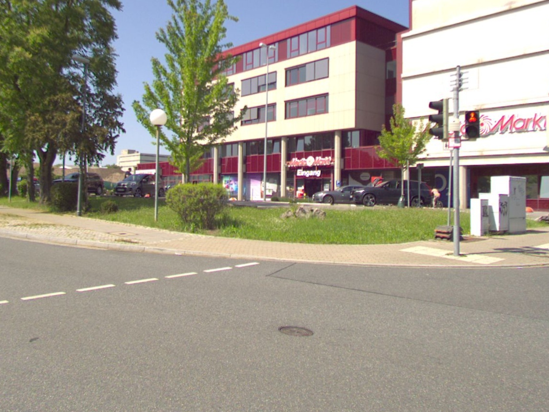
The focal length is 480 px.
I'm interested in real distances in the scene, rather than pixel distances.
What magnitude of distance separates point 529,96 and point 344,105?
16.1 meters

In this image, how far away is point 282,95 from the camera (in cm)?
5268

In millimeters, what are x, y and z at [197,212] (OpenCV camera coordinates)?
(-2117, 182, 13062)

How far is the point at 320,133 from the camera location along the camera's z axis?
49690mm

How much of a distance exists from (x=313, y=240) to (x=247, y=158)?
1886 inches

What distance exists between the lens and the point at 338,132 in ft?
157

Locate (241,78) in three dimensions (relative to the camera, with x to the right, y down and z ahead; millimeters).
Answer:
(-3976, -15118, 57561)

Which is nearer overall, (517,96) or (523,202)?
(523,202)

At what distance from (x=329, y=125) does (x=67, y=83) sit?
32904 millimetres

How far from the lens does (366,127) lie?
4721 centimetres

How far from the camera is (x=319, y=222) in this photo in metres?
12.9

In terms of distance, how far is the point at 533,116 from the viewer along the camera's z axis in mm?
35261

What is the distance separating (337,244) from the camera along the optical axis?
432 inches

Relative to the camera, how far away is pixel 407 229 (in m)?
13.5

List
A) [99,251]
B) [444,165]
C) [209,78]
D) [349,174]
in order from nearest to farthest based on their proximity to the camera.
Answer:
1. [99,251]
2. [209,78]
3. [444,165]
4. [349,174]

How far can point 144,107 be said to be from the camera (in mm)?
17216

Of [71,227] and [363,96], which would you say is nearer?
[71,227]

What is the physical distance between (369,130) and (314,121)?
5709 millimetres

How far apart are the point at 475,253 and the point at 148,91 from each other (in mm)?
11190

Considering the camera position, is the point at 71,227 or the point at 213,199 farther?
the point at 71,227

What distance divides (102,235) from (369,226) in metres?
6.98

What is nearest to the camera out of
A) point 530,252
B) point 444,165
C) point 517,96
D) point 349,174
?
point 530,252

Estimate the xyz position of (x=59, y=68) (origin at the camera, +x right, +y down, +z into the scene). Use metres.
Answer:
(-9.73, -6.04, 20.74)
